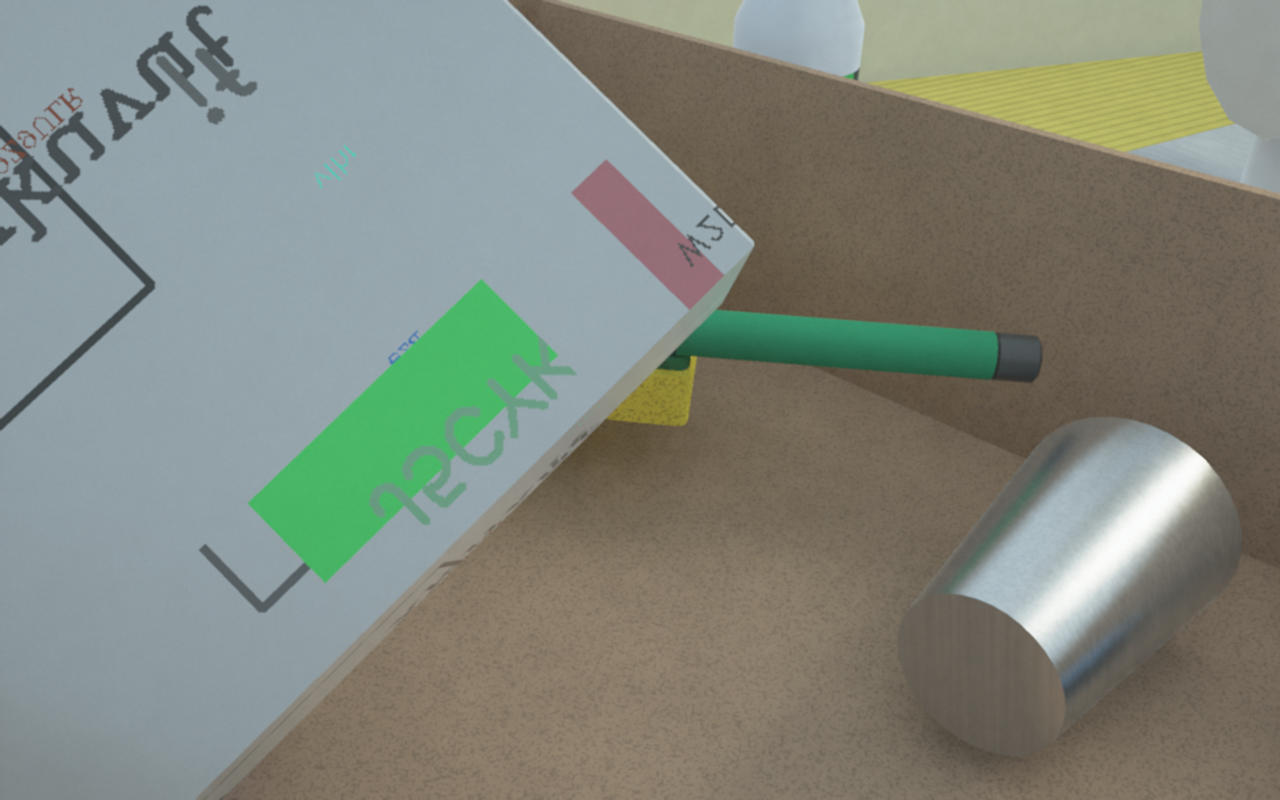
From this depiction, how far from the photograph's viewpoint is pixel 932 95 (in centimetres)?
367.1

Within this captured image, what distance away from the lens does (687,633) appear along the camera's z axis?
0.358 meters

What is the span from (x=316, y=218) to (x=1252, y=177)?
43.2cm

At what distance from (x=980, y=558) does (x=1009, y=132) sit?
0.524 ft

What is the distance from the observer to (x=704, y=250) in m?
0.233

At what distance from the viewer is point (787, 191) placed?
18.37 inches

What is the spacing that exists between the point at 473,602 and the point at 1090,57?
413.6 cm

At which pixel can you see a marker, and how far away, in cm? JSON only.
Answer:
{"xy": [866, 346], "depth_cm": 37.0}

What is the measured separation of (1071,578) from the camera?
297 millimetres

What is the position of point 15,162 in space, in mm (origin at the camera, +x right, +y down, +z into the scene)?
(-118, -45, 229)

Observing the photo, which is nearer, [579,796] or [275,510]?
[275,510]

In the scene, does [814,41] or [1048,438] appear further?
[814,41]

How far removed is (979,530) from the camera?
0.322 m

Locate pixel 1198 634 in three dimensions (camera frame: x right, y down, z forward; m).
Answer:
(0.167, 0.070, 0.363)

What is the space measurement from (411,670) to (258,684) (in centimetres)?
12.4

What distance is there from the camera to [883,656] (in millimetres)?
351

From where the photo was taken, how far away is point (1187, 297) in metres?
0.376

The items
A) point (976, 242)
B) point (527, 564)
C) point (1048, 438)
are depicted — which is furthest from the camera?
point (976, 242)
